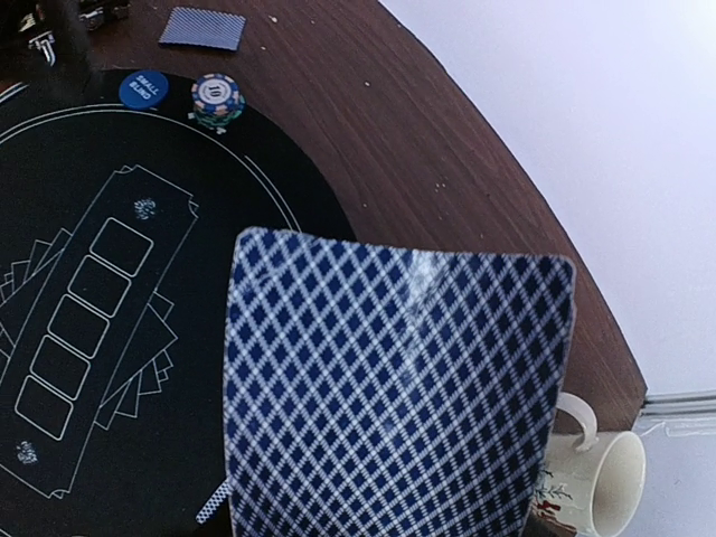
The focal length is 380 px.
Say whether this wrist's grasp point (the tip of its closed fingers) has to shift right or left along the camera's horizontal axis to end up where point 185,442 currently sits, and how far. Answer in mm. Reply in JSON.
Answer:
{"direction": "left", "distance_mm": 132}

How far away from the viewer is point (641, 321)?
0.447 meters

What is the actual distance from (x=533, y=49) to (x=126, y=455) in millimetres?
565

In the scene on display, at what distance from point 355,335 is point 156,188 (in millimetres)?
284

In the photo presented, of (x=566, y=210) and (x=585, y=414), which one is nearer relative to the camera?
(x=585, y=414)

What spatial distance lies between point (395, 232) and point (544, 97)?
26.0cm

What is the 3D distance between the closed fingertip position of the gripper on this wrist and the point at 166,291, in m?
0.230

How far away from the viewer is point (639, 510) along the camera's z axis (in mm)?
353

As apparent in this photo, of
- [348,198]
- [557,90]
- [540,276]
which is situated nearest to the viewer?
[540,276]

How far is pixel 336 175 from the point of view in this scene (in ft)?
1.143

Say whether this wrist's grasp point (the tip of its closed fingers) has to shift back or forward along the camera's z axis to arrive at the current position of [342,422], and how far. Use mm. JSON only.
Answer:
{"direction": "back", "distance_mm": 33}

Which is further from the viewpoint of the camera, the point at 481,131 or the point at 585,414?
the point at 481,131

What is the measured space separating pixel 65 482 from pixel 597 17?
2.123 feet

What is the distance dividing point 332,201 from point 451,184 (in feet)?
0.471

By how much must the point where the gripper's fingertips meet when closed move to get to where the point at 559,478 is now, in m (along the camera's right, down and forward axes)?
(0.153, 0.112, 0.146)

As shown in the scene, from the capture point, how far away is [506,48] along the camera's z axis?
39.2 cm

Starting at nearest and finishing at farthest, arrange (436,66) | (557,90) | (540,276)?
(540,276)
(557,90)
(436,66)

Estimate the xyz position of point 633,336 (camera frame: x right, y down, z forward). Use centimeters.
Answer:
(40.9, 10.7, 46.6)

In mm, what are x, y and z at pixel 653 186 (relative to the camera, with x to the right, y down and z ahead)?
(343, -93, 350)

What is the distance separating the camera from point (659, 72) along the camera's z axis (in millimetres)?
278

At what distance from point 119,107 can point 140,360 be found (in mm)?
224

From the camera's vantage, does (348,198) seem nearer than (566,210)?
Yes

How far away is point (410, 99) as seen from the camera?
0.416 meters

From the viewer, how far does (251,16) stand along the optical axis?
36.2cm

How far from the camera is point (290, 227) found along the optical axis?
0.316 meters

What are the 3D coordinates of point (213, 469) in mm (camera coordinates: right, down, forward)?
(-111, 152, 240)

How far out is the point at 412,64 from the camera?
0.436 metres
